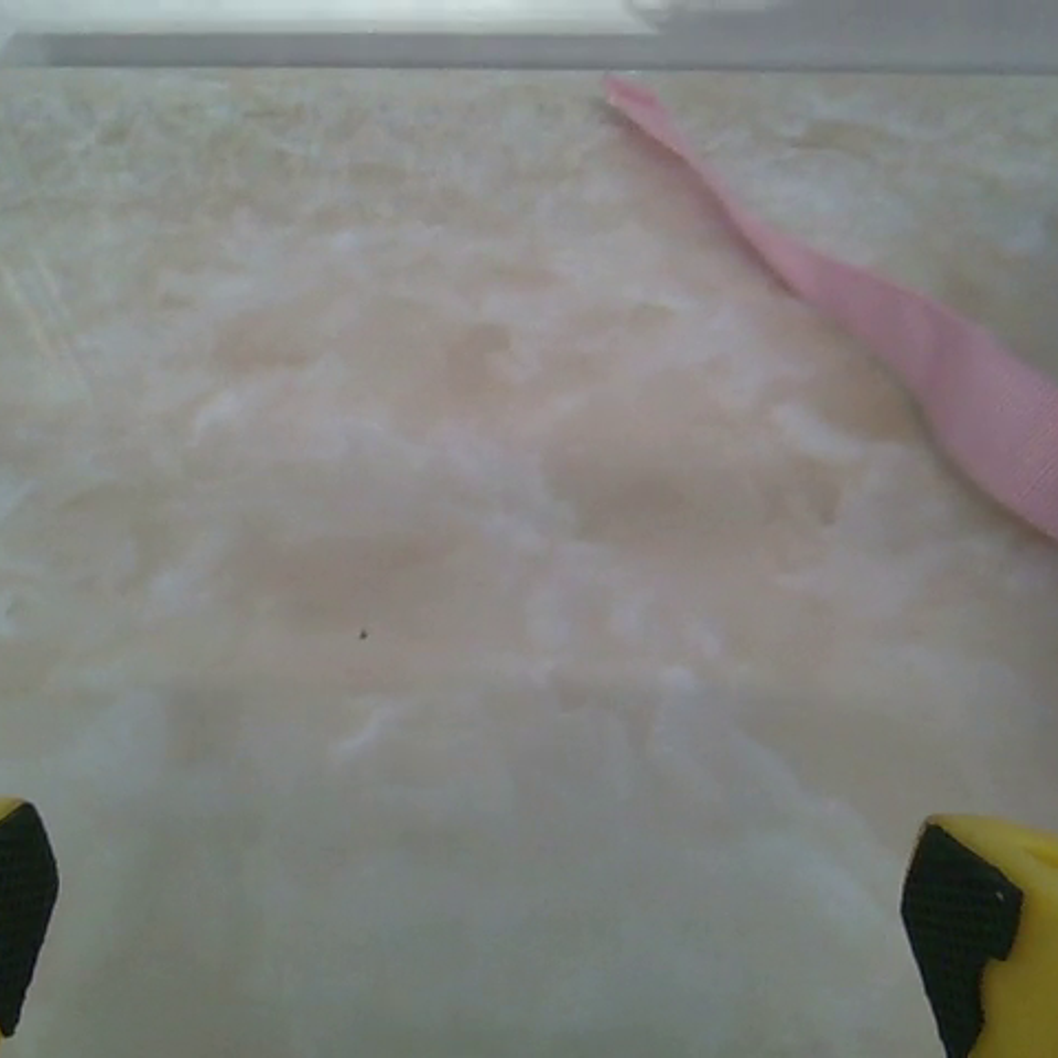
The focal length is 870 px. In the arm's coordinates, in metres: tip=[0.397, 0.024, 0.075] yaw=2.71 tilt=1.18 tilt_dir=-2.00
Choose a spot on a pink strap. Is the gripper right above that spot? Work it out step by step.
Pink strap: at (968, 384)
Where the gripper would land: (474, 1000)
Offset right in the picture ≈ 0.118 m
Offset up in the picture ≈ 0.127 m
Picture right, in the arm's axes = (cos(yaw), sin(yaw)) = (cos(2.71), sin(2.71)) = (-0.908, 0.418)
Picture up, in the arm's axes = (-sin(yaw), cos(yaw)) = (-0.418, -0.908)
Move = offset right × picture right + offset up × picture up = 0.118 × (-0.908, 0.418) + 0.127 × (-0.418, -0.908) = (-0.160, -0.066) m
Goal = tip + move = (0.397, 0.024) + (-0.160, -0.066) = (0.237, -0.042) m
Length of the move = √((-0.160)² + (-0.066)²) = 0.173 m
Lined up (within 0.02 m)? 0.173 ≥ 0.02, so no
